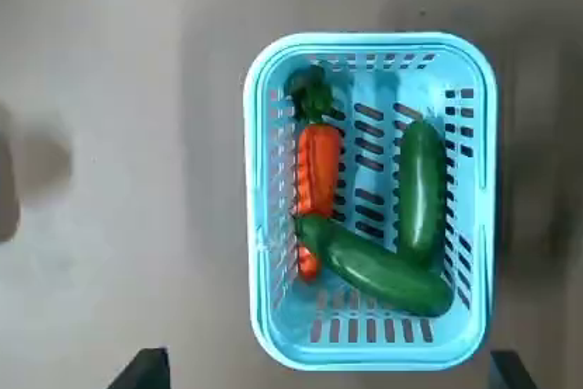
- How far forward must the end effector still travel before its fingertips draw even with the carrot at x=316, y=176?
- approximately 39.3 cm
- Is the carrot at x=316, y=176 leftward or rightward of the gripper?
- left
